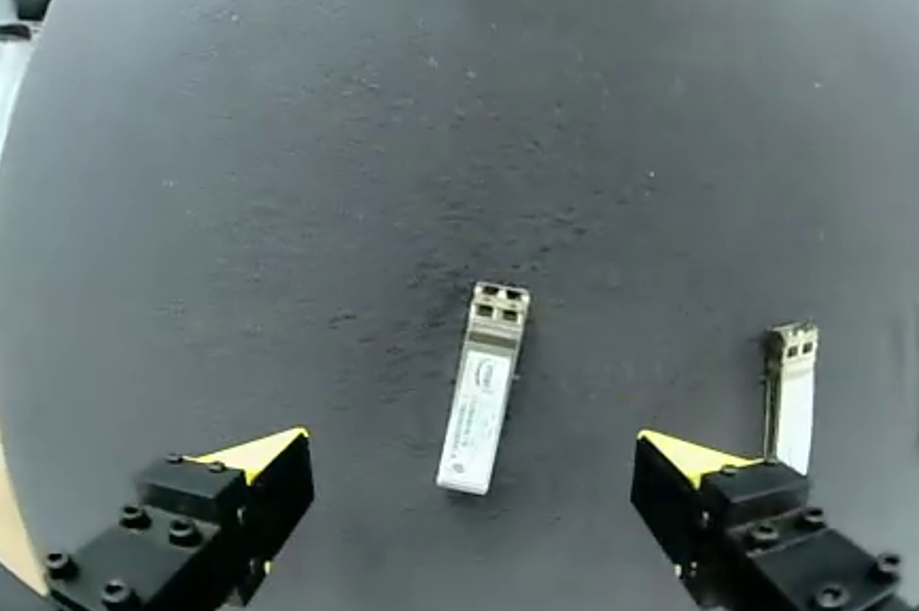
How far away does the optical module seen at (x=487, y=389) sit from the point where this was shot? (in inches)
About 4.4 inches from the camera.

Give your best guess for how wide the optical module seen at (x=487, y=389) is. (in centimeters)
1.4 centimeters, roughly.

